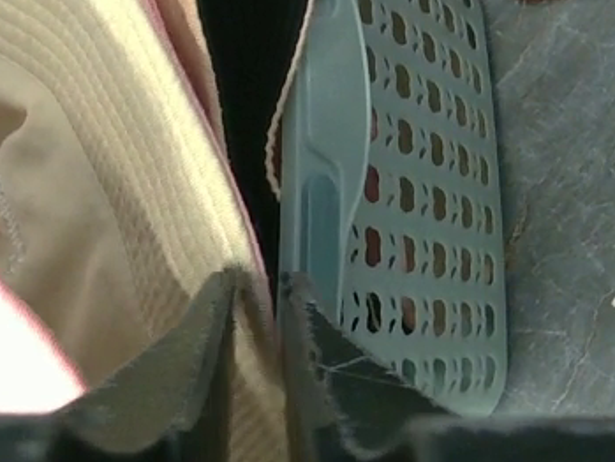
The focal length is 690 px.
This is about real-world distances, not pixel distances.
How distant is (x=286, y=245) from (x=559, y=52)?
0.656 ft

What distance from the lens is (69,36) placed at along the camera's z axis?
179 mm

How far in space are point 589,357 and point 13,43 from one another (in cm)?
25.6

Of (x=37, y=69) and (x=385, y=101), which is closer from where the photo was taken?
(x=37, y=69)

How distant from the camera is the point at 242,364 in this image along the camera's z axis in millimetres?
142

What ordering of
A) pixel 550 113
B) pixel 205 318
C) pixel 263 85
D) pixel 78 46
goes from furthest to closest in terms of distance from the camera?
pixel 550 113 → pixel 263 85 → pixel 78 46 → pixel 205 318

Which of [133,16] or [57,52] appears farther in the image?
[57,52]

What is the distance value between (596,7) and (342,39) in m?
0.16

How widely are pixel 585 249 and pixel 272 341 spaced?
20.9cm

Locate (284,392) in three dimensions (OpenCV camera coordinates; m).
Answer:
(-0.005, 0.033, 0.140)

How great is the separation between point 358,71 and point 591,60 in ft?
0.49

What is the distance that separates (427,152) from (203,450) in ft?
0.69

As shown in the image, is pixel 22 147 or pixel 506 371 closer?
pixel 22 147

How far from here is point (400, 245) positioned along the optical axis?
0.25 meters

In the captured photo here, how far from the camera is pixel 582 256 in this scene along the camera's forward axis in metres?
0.31

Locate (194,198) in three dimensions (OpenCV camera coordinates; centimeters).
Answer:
(-2.5, -0.7, 15.2)

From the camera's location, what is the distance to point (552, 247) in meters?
0.32

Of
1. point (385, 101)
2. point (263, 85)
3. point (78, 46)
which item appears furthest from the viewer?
point (385, 101)

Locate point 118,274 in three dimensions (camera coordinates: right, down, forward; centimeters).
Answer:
(-5.2, 1.2, 18.9)

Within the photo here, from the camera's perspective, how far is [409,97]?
0.27 metres

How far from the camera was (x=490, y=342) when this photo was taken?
30.2 cm

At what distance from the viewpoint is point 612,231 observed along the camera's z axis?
300 mm

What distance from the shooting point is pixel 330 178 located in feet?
0.66
